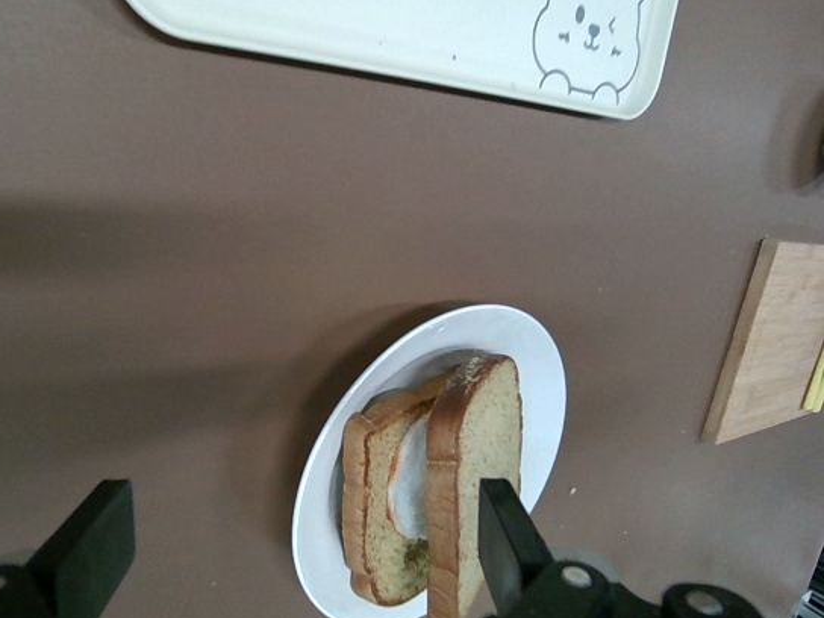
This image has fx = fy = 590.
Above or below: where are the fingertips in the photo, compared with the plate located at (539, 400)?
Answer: below
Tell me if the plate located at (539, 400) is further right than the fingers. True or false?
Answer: true
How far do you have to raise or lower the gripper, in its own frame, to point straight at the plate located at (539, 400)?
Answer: 5.3 cm down
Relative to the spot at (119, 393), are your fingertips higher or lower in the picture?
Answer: lower
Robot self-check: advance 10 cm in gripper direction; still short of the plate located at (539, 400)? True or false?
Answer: true
